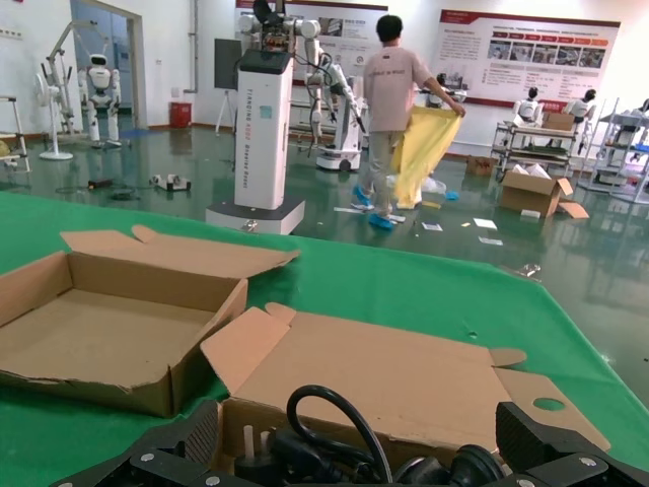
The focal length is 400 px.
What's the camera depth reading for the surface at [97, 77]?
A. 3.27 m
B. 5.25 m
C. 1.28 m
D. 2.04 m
B
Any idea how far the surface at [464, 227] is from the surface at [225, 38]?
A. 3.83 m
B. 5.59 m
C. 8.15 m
B
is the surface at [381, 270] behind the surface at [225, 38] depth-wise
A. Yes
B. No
B
